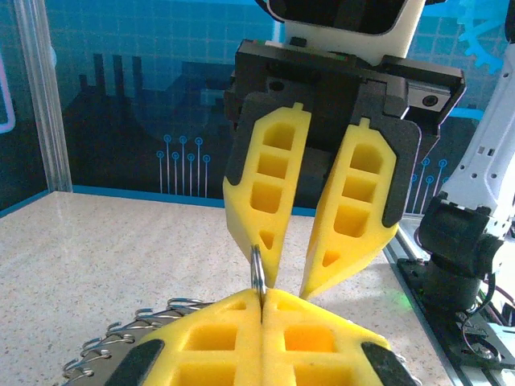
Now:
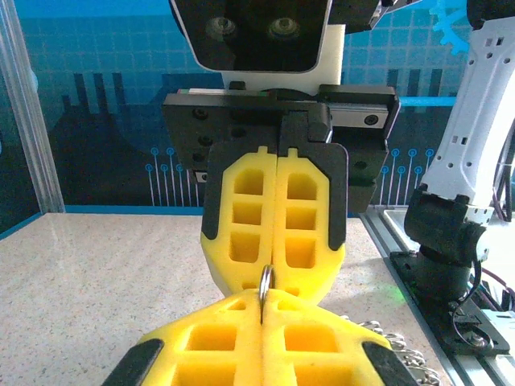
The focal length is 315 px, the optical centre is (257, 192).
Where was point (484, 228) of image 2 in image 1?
[502, 242]
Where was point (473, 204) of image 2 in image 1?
[494, 216]
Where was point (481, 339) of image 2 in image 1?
[488, 352]
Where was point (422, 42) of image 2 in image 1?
[446, 51]
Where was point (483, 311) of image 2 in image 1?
[489, 325]
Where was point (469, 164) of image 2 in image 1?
[494, 176]
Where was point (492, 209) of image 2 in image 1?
[509, 224]
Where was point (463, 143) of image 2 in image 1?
[489, 154]
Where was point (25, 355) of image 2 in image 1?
[31, 329]
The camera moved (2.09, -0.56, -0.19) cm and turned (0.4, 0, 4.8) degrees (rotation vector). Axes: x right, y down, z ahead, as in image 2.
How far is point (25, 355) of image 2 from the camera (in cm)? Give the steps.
Match in image 1: (31, 329)
Lens distortion: small
Corrected for the turn = (31, 329) rotated by (-0.4, 0, -4.8) degrees = (43, 350)
Parallax in x = 43 − 25 = 18 px
Pixels from centre = 43 − 257 = -214 px
Depth = (focal length × move right − pixels from centre × move ahead) ÷ parallax = (315 × 2.09 − (-214) × (-0.19)) ÷ 18 = (658.35 − 40.66) ÷ 18 = 617.69 ÷ 18 = 34.3 cm
